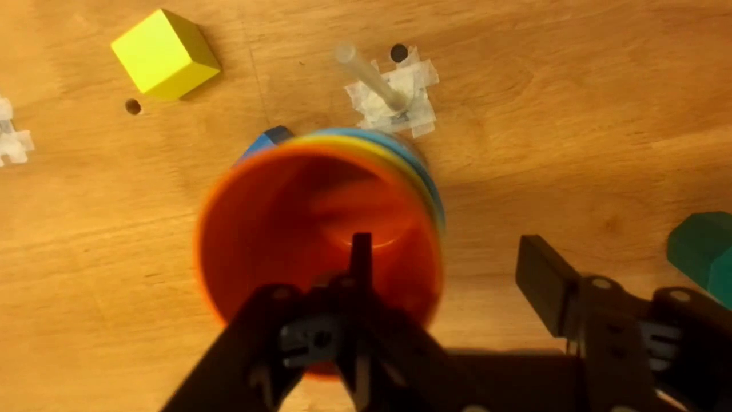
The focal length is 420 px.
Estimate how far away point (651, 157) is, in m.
0.222
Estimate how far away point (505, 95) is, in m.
0.222
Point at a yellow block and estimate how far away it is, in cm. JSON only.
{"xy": [163, 53], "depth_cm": 20.8}
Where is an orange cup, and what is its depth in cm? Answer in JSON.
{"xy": [293, 250], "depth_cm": 16.4}
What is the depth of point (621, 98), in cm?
21.5
